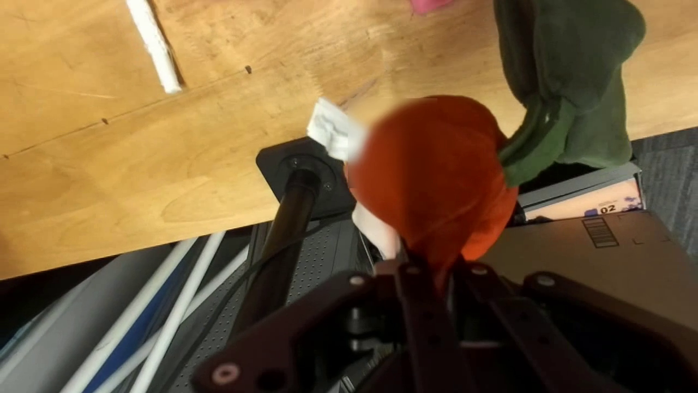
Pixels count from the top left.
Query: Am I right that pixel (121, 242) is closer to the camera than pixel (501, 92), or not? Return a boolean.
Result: False
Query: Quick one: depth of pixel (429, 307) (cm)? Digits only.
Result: 10.1
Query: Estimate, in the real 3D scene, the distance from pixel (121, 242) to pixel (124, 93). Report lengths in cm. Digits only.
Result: 20.6
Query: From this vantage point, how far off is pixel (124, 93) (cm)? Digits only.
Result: 34.8
